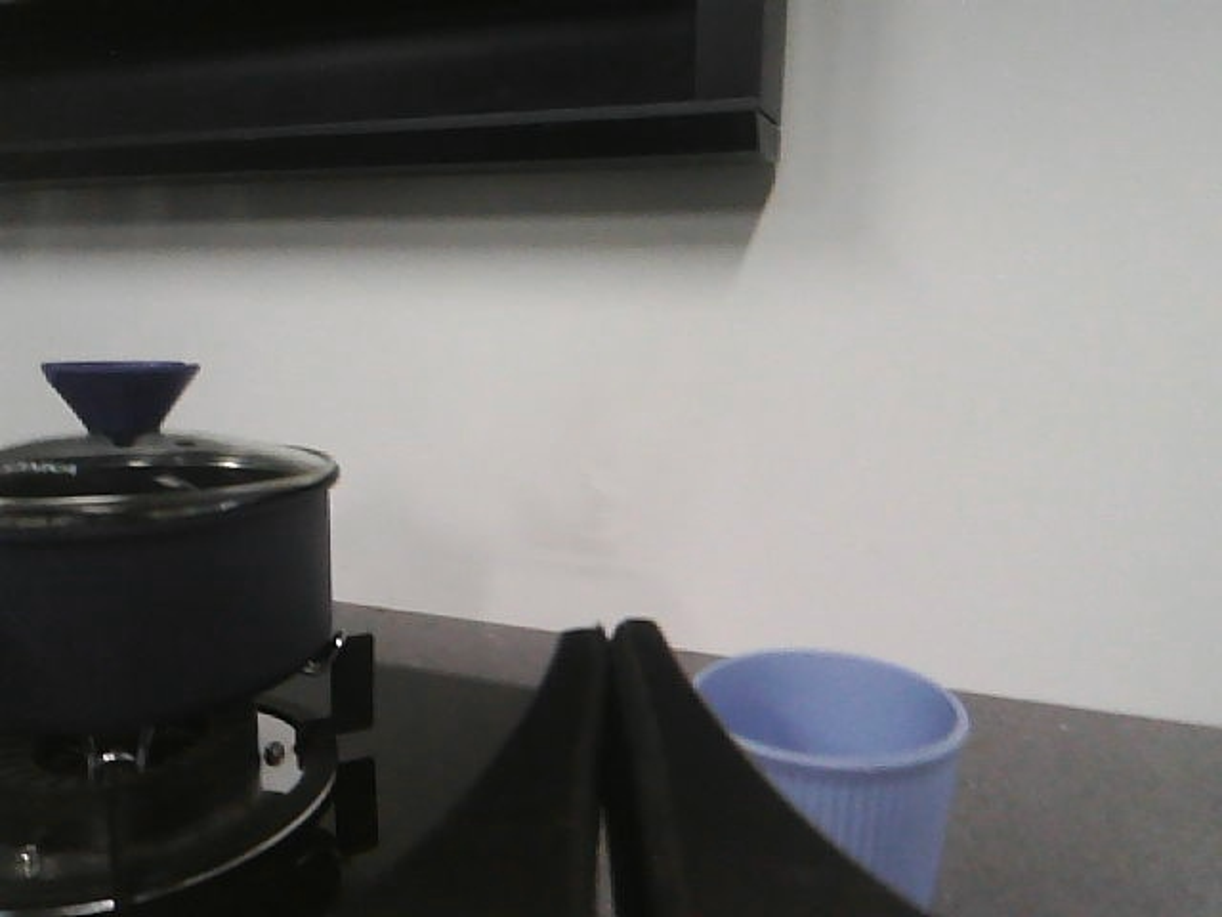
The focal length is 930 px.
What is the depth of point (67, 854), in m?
0.352
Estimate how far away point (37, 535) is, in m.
0.334
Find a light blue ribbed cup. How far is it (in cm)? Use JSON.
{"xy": [854, 736], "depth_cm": 32.2}
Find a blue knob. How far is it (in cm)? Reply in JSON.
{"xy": [121, 402], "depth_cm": 39.7}
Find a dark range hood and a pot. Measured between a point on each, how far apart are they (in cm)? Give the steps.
Dark range hood: pixel (117, 86), depth ≈ 66.9 cm
Pot: pixel (167, 554), depth ≈ 35.2 cm
Difference across the image ≈ 34.7 cm
Depth difference = 66.9 - 35.2 = 31.7 cm
Straight-line distance = √(difference across the image² + depth difference²) = √(34.7² + 31.7²) = 47.0 cm
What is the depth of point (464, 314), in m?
0.642
